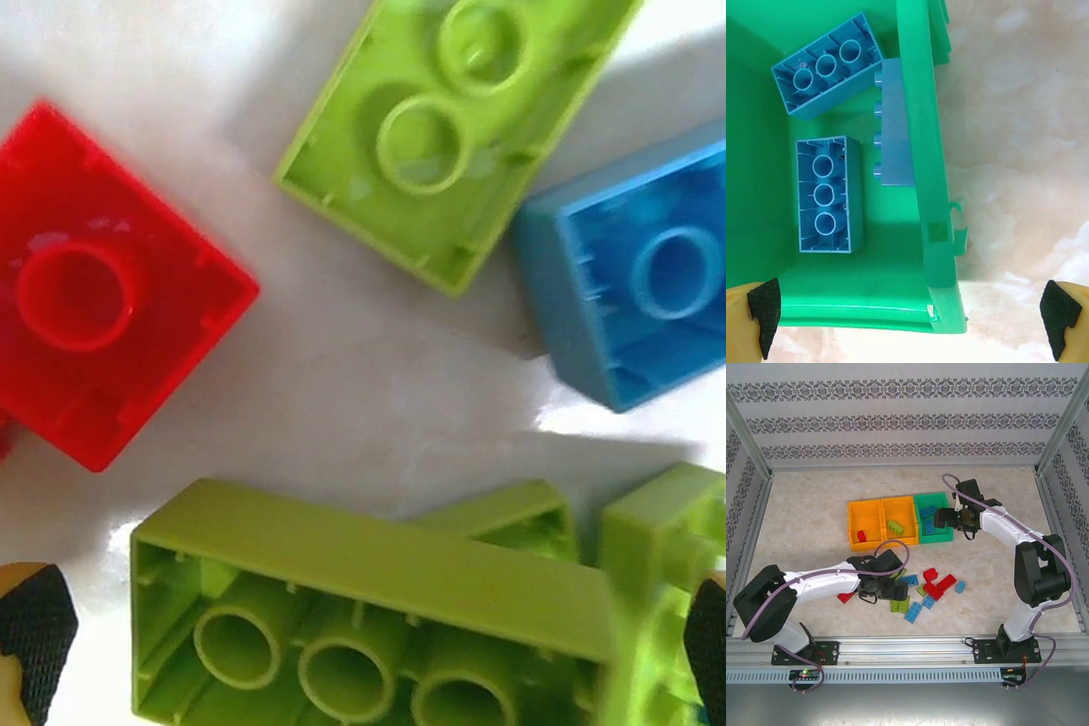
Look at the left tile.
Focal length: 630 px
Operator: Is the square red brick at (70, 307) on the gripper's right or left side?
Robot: Left.
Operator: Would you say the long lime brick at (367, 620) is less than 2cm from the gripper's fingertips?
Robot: Yes.
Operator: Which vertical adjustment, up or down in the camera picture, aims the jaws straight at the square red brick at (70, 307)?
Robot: Up.
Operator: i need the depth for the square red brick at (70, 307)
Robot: 7.7cm.
